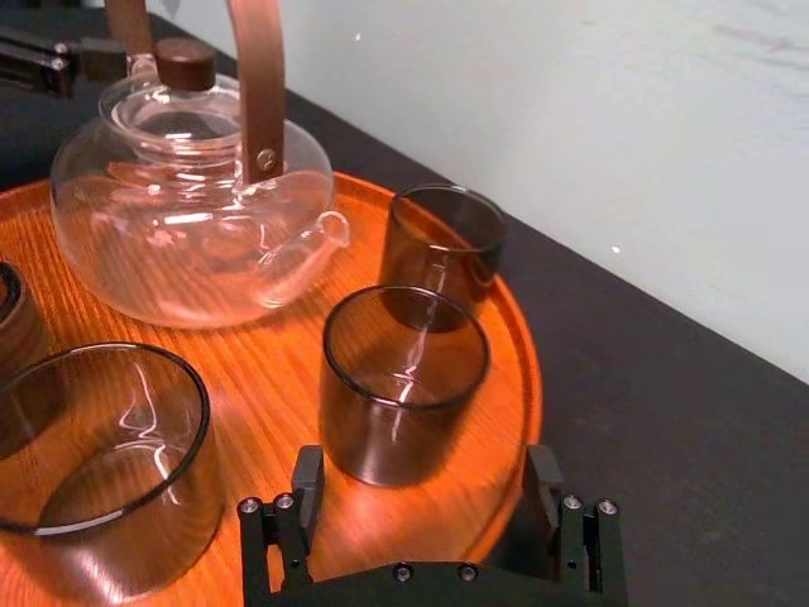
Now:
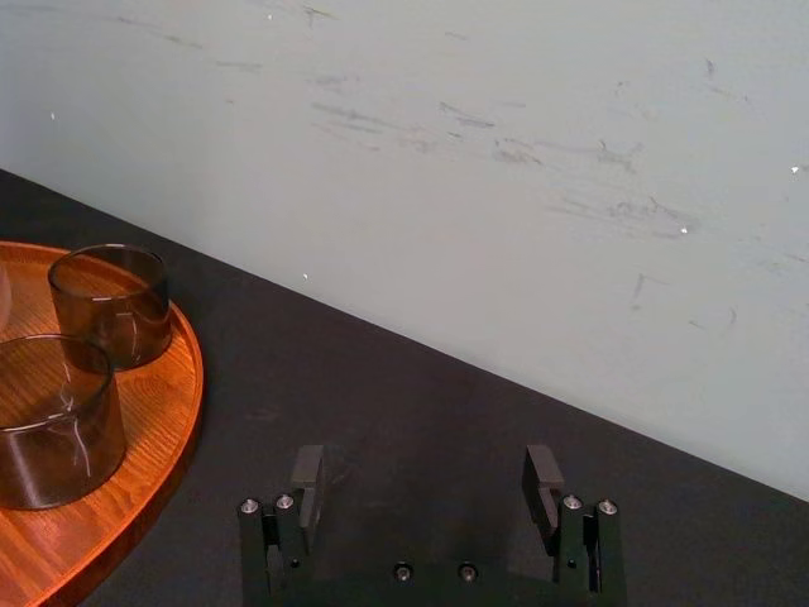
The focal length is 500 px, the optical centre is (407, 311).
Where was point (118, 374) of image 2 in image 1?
[430, 336]
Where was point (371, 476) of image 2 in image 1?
[750, 543]
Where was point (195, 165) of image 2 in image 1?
[511, 102]
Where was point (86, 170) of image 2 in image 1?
[380, 100]
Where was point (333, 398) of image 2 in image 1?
[675, 417]
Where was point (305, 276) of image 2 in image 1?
[618, 250]
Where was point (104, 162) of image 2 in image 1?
[402, 93]
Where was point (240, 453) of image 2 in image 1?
[579, 467]
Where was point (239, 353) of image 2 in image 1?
[553, 334]
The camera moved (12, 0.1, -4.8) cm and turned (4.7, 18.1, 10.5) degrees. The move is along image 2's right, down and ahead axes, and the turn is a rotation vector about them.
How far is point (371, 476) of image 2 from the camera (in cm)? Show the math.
Match in image 1: (750, 543)
Lens distortion: small
Corrected for the turn = (750, 543) rotated by (-4.7, -18.1, -10.5) degrees = (595, 508)
Disparity in x = 595 - 371 = 224 px
Pixels from centre = 595 - 407 = 188 px
Depth = (focal length * move right - pixels from centre * move ahead) / disparity = (500 * 12 - 188 * (-4.8)) / 224 = (6000 - (-902.4)) / 224 = 6902.4 / 224 = 30.8 cm
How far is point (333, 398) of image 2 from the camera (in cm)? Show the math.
Match in image 1: (675, 417)
Lens distortion: small
Corrected for the turn = (675, 417) rotated by (-4.7, -18.1, -10.5) degrees = (516, 414)
Disparity in x = 516 - 333 = 183 px
Pixels from centre = 516 - 407 = 109 px
Depth = (focal length * move right - pixels from centre * move ahead) / disparity = (500 * 12 - 109 * (-4.8)) / 183 = (6000 - (-523.2)) / 183 = 6523.2 / 183 = 35.6 cm
